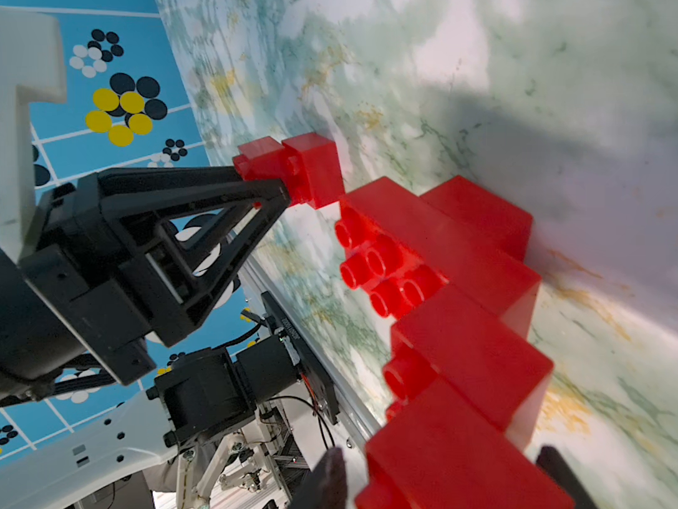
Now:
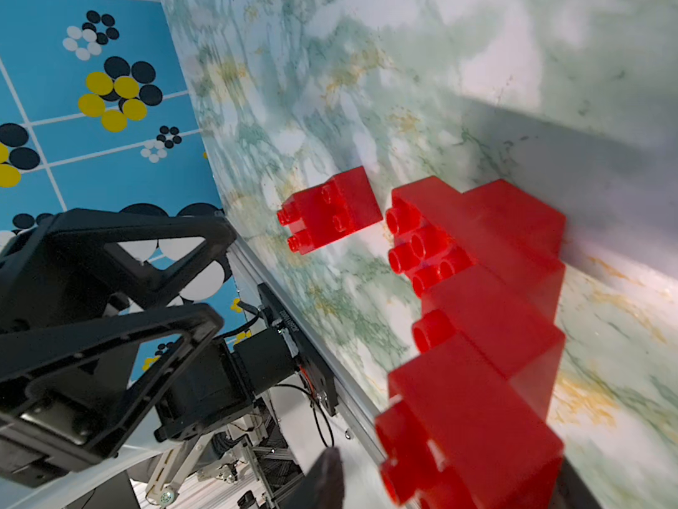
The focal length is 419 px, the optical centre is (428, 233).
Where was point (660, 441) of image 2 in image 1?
[633, 449]
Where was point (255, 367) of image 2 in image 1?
[255, 377]
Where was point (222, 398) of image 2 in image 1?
[227, 408]
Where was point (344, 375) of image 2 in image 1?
[342, 383]
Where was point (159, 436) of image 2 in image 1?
[168, 441]
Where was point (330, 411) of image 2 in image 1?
[331, 420]
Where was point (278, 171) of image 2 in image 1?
hidden
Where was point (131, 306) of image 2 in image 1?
hidden
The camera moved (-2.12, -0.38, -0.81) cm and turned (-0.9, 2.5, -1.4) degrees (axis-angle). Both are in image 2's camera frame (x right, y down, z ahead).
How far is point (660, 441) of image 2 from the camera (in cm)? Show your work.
In image 1: (633, 449)
Lens distortion: small, but non-square pixels can throw off triangulation
Depth ≈ 13.6 cm
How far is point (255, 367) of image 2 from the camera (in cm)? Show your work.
In image 1: (255, 377)
Lens distortion: small, but non-square pixels can throw off triangulation
Depth ≈ 47.8 cm
